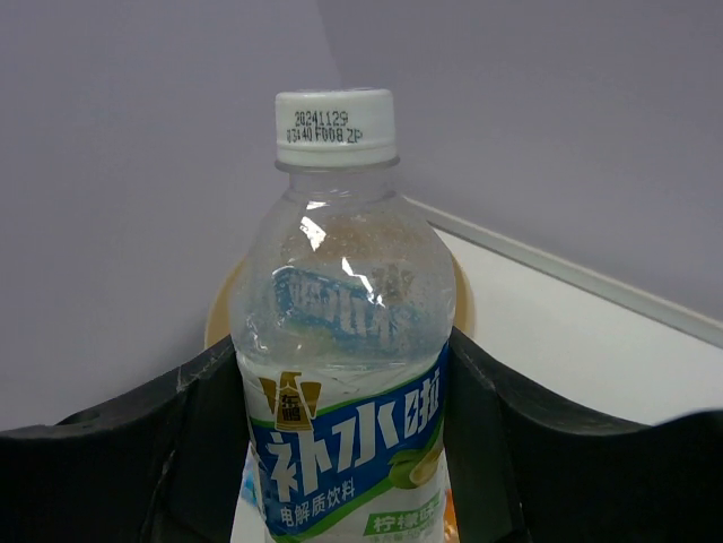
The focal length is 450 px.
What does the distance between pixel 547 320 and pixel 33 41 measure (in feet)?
2.166

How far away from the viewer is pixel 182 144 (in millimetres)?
566

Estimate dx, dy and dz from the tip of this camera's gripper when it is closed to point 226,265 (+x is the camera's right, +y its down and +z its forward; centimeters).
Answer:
(-20.8, -3.4, 54.5)

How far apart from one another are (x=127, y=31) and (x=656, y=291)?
0.709 metres

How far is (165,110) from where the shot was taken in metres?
0.532

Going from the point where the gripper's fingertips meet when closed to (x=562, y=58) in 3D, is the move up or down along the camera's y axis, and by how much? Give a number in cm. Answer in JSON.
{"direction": "up", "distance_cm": 24.5}

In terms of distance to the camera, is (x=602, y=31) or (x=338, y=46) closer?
(x=602, y=31)

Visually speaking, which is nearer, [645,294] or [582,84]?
[582,84]

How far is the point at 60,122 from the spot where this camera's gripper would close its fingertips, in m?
0.472

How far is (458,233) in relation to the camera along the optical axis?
0.755 metres

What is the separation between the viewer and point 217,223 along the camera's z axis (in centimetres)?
65.1

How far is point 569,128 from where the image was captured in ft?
1.672

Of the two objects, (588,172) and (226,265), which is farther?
(226,265)

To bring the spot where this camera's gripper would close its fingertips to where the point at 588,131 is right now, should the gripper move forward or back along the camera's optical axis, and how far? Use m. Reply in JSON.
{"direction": "forward", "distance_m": 0.349}

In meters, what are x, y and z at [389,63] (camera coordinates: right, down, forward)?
(0.036, -0.294, 0.621)

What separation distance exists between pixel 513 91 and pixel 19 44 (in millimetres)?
510

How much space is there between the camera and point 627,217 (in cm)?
54.0

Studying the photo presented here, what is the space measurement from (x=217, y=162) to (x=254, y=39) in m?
0.169

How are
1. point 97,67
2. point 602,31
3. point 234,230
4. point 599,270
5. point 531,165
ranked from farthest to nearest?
point 234,230
point 599,270
point 531,165
point 97,67
point 602,31

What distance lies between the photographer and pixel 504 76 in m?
0.519

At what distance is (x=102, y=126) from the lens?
48.8cm

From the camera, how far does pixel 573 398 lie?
0.535 meters

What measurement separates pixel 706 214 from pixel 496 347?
0.917ft

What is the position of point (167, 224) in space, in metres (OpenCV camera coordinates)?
(-0.262, -0.067, 0.594)

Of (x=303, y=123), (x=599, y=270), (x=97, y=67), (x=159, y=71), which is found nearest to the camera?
(x=303, y=123)

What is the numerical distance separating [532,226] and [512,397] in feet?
2.019

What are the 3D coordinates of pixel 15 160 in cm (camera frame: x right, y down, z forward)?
(-34.9, -11.5, 44.2)
